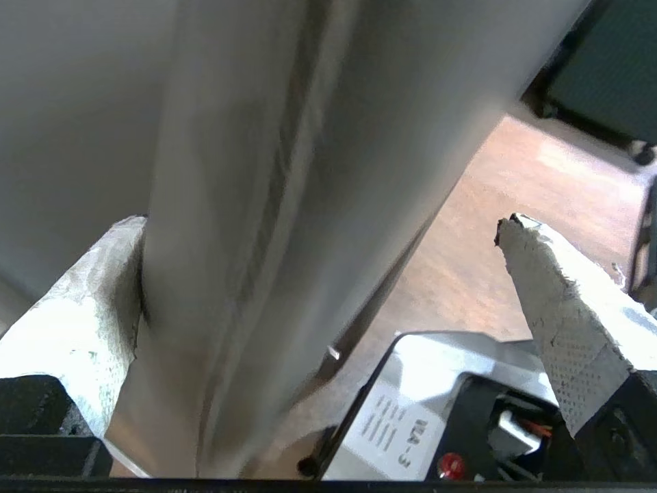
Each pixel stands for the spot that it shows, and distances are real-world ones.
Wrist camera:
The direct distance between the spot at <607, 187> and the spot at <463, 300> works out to 33 in.
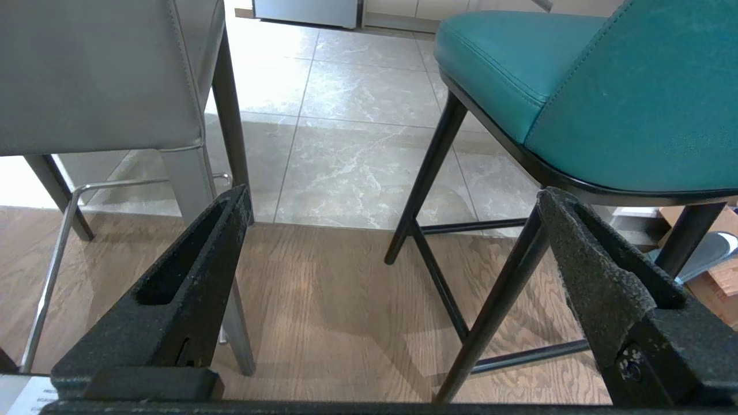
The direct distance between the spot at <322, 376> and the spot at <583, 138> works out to 25 in.
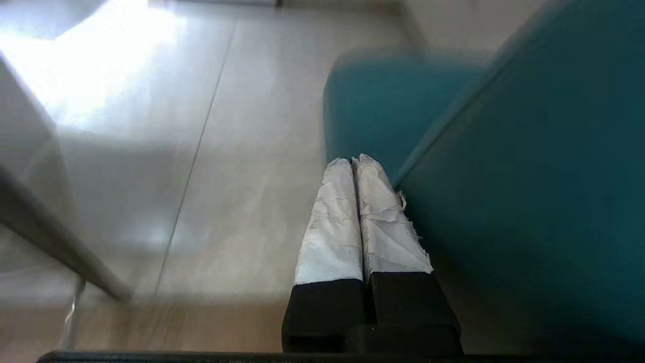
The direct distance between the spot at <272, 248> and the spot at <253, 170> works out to 11 in.
